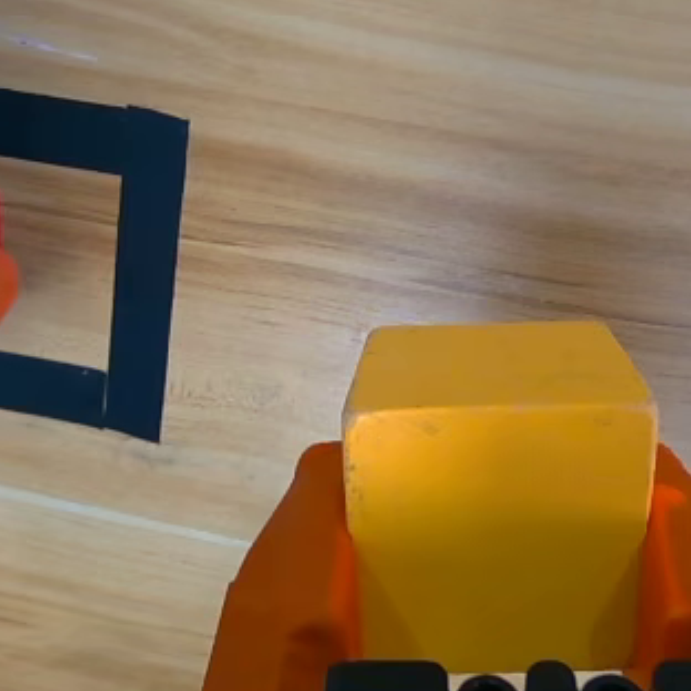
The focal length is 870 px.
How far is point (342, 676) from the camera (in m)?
0.082
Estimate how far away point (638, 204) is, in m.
0.246
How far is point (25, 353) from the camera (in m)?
0.284
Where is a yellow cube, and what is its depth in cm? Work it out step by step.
Location: (499, 439)
Edges: (346, 496), (650, 496)
Apparent span = 650 - 346 = 304 px
Physical span ~ 4.1 cm
Distance = focal length * physical span / apparent span = 870 * 4.1 / 304 = 11.7 cm
